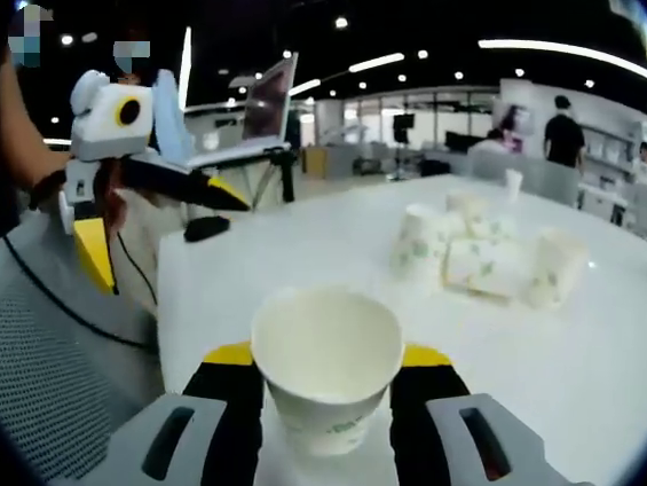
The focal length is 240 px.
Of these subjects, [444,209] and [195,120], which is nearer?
[444,209]

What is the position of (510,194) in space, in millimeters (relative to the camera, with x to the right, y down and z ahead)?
(703, -178, 703)

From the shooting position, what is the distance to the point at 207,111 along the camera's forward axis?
4922mm

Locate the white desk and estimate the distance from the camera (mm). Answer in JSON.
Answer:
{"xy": [288, 256], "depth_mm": 350}

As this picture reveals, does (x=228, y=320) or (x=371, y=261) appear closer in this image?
(x=228, y=320)

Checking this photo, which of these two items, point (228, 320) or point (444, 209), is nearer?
point (228, 320)

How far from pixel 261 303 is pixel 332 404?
0.652ft

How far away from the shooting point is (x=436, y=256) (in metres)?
0.243

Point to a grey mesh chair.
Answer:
[37,350]

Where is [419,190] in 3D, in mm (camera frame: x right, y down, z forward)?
(311, -167, 729)

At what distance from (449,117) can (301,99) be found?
361.9 centimetres

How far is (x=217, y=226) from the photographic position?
448 mm

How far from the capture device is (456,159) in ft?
12.132

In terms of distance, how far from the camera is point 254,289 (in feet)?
0.900

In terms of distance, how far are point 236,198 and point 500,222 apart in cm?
33.9

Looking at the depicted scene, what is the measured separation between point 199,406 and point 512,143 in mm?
3219

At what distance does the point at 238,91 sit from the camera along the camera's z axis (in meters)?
4.978

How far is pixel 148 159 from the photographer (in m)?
0.175

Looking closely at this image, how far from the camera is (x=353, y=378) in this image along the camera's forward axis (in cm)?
7.4
